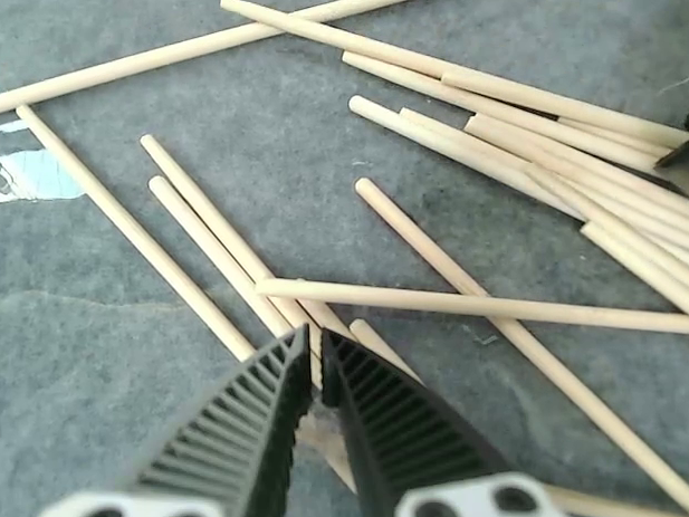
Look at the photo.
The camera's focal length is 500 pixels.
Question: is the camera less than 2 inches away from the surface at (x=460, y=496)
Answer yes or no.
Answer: No.

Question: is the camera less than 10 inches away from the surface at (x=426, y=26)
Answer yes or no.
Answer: Yes.

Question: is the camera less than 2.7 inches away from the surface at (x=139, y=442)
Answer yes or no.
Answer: No.

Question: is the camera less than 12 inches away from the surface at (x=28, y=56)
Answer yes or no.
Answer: Yes.

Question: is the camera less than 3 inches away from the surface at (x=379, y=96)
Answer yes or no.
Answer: No.

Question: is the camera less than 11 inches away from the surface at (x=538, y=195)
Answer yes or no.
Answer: Yes.

